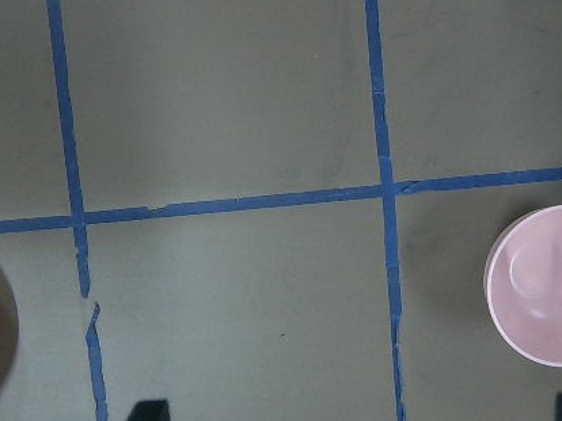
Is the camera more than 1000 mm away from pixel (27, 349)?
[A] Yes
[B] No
B
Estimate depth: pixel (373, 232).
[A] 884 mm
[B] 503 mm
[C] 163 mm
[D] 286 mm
B
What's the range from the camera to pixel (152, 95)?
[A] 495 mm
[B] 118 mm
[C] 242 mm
A
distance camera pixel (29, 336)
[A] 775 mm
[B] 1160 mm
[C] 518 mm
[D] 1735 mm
C
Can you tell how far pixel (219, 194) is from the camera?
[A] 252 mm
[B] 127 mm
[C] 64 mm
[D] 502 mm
D
